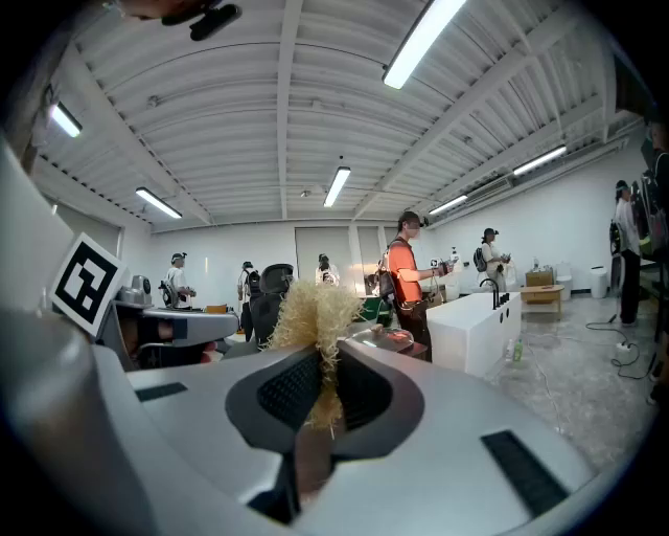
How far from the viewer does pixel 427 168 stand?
2.443 meters

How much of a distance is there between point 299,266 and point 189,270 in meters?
2.747

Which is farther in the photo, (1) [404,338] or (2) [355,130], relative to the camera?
(2) [355,130]

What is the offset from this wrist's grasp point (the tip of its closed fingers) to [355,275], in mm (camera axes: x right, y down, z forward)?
(607, 264, 4150)

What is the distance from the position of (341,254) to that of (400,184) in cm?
226.5

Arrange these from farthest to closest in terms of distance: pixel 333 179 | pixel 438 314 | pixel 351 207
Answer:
pixel 351 207, pixel 333 179, pixel 438 314

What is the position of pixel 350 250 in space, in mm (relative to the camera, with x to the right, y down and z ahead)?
(465, -375, 4337)

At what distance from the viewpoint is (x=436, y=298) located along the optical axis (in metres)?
2.688

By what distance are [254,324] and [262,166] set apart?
2.340 m

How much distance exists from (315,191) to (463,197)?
3.362m

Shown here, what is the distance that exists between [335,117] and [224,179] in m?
1.977

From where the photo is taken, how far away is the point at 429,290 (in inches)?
109.88

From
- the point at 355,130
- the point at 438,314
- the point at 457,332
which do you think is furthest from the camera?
the point at 355,130

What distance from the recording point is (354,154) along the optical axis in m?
2.104

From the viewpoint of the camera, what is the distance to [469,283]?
3807 millimetres

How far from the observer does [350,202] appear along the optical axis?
3.721 metres

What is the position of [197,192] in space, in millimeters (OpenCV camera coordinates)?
(-2494, -1315, 2189)

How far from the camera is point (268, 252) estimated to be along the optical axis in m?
3.641

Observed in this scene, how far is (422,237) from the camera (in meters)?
4.722

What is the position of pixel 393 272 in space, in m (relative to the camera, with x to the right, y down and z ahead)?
(0.513, 0.073, 1.306)

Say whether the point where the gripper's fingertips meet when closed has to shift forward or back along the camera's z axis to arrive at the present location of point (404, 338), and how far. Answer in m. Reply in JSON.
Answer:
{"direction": "forward", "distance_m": 0.498}

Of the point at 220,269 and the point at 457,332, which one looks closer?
the point at 457,332

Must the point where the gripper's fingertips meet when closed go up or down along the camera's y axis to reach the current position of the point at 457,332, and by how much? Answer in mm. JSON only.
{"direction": "down", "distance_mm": 484}

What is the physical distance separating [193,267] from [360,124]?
436.7 centimetres

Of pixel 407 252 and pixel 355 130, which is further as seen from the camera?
pixel 355 130

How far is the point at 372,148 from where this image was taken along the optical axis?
1.990 meters

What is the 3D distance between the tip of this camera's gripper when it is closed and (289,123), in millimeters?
2211
